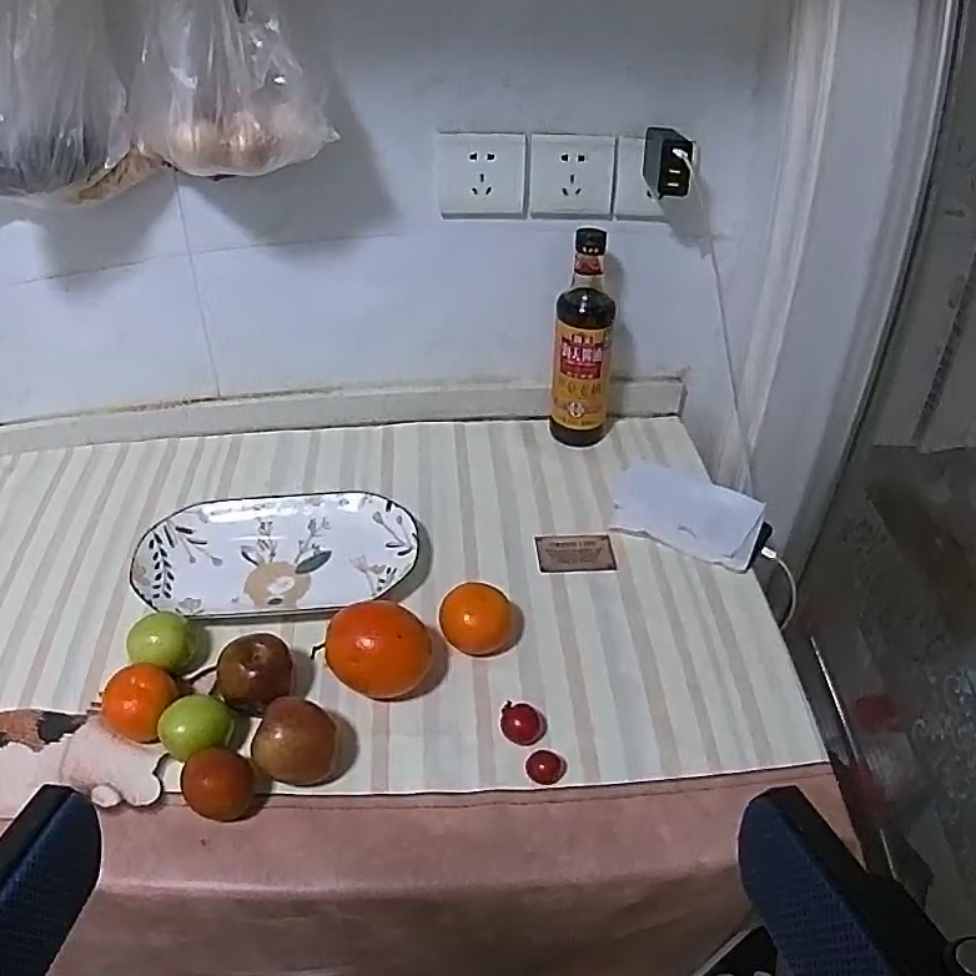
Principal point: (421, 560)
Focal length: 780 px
camera frame is x forward, y left, z up. where is the sauce bottle, in cm? Answer: (74.2, -17.1, 26.3)
